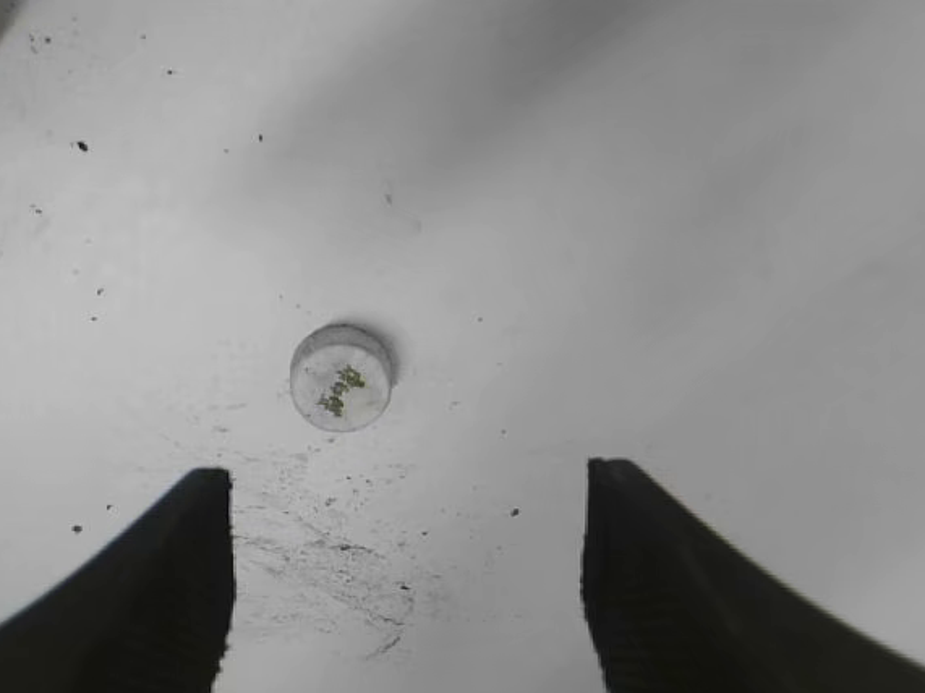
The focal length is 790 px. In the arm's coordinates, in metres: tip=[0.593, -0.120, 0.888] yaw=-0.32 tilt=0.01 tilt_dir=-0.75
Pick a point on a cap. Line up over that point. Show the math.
Cap: at (341, 378)
Where the gripper would land: (401, 283)
Gap right in the picture ≈ -0.016 m
Gap up in the picture ≈ -0.023 m
Picture right, in the arm's axes = (cos(yaw), sin(yaw)) = (cos(-0.32), sin(-0.32)) = (0.949, -0.315)
Picture up, in the arm's axes = (-sin(yaw), cos(yaw)) = (0.315, 0.949)
Move = gap right × picture right + gap up × picture up = -0.016 × (0.949, -0.315) + (-0.023) × (0.315, 0.949) = (-0.022, -0.017) m
Goal = tip + move = (0.593, -0.120) + (-0.022, -0.017) = (0.571, -0.137) m
Length of the move = √((-0.022)² + (-0.017)²) = 0.028 m
Lined up to begin with (within 0.02 m)? 0.028 ≥ 0.02, so no
